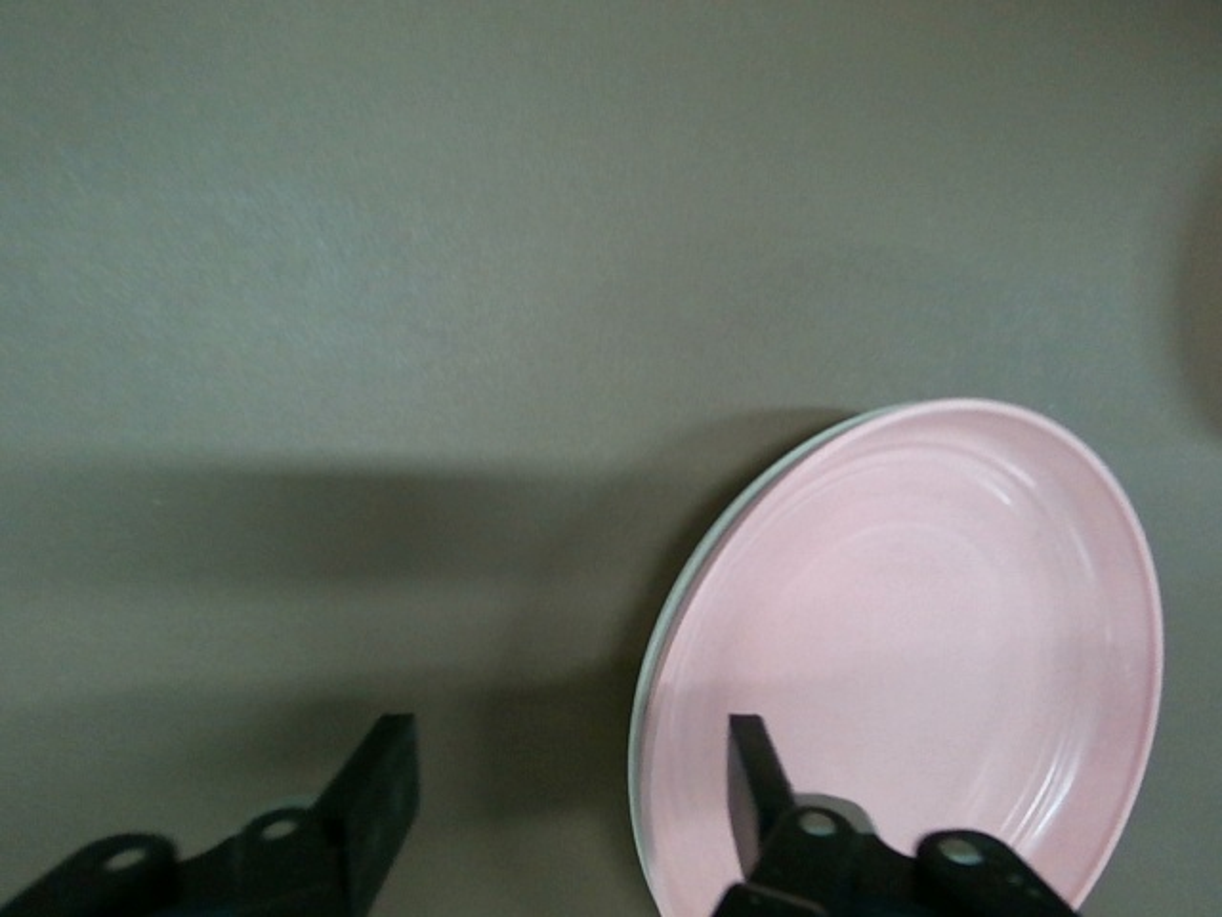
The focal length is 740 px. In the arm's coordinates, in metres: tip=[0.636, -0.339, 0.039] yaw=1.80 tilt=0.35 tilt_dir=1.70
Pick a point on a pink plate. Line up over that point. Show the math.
Pink plate: pixel (927, 597)
Going straight down, the gripper lands at: (526, 673)
Offset right in the picture ≈ 0.131 m
Offset up in the picture ≈ 0.008 m
Picture right, in the arm's axes = (cos(yaw), sin(yaw)) = (cos(1.80), sin(1.80)) = (-0.227, 0.974)
Picture up, in the arm's axes = (-sin(yaw), cos(yaw)) = (-0.974, -0.227)
Move = offset right × picture right + offset up × picture up = 0.131 × (-0.227, 0.974) + 0.008 × (-0.974, -0.227) = (-0.038, 0.126) m
New position = tip + move = (0.636, -0.339) + (-0.038, 0.126) = (0.598, -0.213) m
Length of the move = √((-0.038)² + 0.126²) = 0.132 m
Lined up before the move (within 0.02 m)? 0.132 ≥ 0.02, so no
